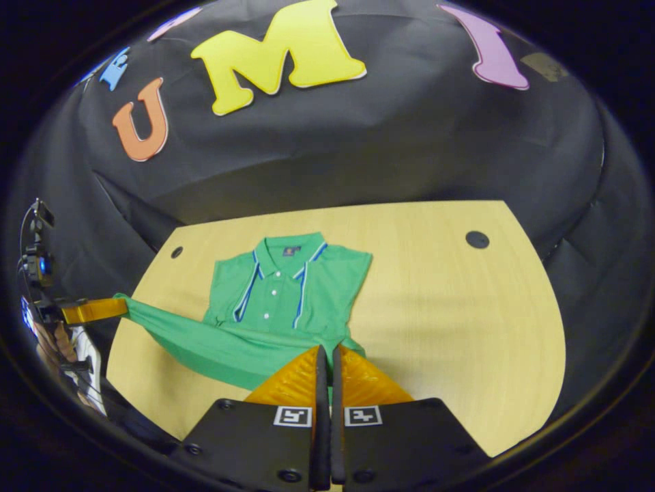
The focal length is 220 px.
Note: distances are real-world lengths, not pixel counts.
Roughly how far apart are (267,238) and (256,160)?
0.220 meters

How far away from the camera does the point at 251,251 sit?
52.0 centimetres

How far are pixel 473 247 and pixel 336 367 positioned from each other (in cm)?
41.0

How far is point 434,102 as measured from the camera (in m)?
0.280

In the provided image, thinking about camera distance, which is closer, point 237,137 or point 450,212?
point 237,137

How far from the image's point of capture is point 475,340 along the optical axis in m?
0.248

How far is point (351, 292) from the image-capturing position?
367 mm

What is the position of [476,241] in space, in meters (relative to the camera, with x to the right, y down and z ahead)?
(0.317, -0.013, 0.385)

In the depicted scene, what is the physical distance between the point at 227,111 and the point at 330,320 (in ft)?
1.722

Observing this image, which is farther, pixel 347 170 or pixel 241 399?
pixel 347 170

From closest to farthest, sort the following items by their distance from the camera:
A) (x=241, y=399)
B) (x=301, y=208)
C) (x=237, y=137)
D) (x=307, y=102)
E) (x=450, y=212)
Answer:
(x=241, y=399) → (x=307, y=102) → (x=237, y=137) → (x=450, y=212) → (x=301, y=208)

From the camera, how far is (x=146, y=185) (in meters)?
0.525

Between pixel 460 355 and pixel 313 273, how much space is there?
0.314 m

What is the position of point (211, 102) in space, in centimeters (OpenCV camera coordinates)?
(-25.8, -37.1, 33.1)

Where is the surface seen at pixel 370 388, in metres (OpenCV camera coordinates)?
(0.022, 0.079, 0.084)

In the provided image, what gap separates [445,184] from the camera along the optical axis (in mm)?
451

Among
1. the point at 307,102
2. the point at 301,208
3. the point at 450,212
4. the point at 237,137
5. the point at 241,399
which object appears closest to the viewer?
the point at 241,399

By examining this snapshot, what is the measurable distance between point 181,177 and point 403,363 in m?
0.736

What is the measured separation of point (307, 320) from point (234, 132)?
0.471m

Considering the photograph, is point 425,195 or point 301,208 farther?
point 301,208

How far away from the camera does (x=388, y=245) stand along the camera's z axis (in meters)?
0.437

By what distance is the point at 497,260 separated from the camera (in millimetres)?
336

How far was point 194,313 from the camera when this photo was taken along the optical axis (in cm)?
40.4
